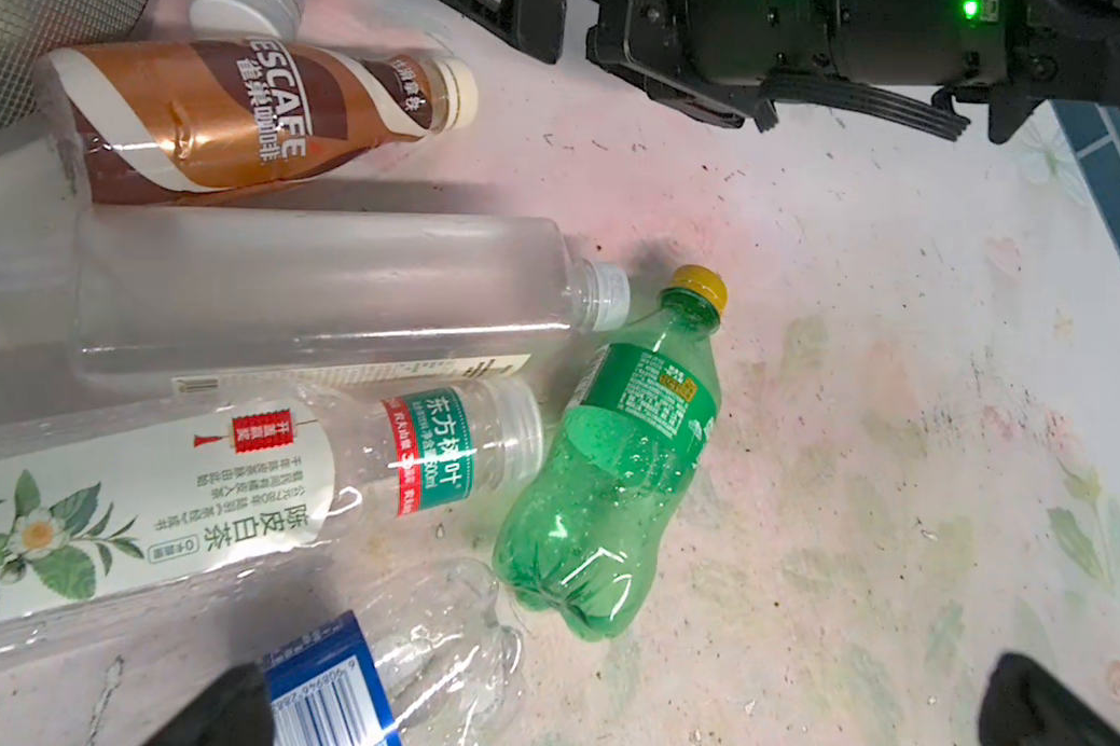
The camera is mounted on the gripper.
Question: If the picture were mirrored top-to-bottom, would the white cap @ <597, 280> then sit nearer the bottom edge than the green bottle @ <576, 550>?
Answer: yes

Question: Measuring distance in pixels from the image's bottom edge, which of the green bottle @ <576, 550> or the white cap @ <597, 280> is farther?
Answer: the white cap

